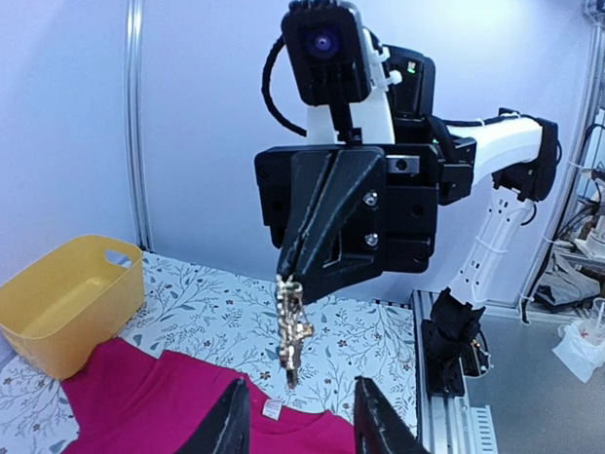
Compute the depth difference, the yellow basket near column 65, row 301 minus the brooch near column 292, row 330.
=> 18.5 inches
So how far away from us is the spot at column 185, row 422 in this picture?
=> 15.9 inches
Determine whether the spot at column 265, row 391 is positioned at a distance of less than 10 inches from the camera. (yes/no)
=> no
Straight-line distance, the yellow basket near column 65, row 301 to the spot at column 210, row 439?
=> 28.4 inches
